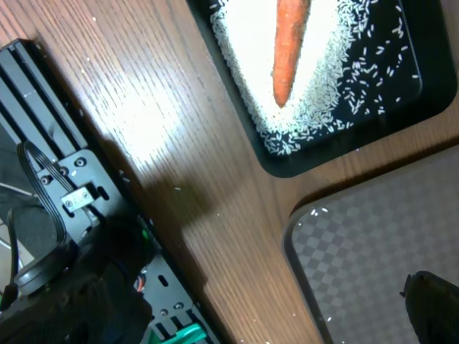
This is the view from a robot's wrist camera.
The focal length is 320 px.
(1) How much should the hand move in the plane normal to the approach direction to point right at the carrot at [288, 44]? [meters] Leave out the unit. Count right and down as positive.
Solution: 0.029, -0.054
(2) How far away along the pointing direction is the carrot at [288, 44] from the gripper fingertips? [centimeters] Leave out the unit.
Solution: 22.6
